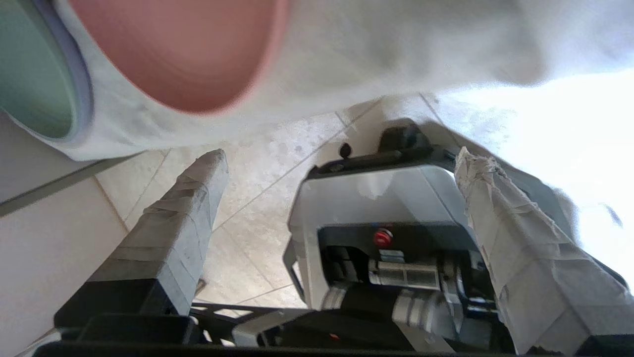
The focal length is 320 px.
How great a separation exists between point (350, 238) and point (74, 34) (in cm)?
45.8

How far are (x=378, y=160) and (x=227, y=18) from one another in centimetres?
33.5

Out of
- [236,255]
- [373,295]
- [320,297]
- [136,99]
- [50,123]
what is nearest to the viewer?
[136,99]

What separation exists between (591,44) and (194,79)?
0.228 meters

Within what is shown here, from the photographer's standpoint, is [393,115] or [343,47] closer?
[343,47]

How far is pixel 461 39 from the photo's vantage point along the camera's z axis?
0.482 ft

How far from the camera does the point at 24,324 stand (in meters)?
1.293

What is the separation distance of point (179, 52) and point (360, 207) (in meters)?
0.362

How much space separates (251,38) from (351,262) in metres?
0.514

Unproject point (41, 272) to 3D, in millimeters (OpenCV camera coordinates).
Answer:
(-1177, 397, 1349)

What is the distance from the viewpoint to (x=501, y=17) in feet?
0.430

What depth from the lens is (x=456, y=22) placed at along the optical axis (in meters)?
0.142

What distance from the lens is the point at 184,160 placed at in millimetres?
1132

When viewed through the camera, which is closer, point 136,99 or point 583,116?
point 136,99

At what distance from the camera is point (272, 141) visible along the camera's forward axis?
87.8 centimetres

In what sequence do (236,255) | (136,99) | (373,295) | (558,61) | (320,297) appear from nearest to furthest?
(558,61), (136,99), (373,295), (320,297), (236,255)

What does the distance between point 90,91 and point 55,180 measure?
24.4cm

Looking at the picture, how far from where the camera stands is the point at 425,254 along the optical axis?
0.500 m

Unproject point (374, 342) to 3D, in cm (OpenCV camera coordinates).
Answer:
(6.7, 19.4, 37.9)

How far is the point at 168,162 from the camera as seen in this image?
119.0cm

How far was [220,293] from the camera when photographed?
1.493 m

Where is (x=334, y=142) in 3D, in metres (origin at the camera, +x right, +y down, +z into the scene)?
(0.039, -0.090, 0.774)
